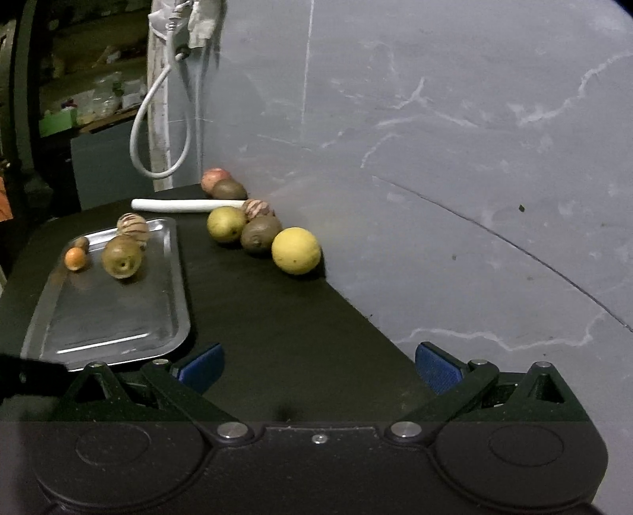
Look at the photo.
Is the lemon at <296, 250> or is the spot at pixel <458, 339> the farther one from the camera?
lemon at <296, 250>
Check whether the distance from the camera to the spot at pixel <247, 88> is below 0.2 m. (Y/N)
N.
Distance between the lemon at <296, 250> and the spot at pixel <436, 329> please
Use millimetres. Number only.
171
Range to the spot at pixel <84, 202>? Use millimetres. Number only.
909
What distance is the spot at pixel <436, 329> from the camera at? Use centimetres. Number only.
23.5
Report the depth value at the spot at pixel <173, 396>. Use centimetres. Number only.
6.8
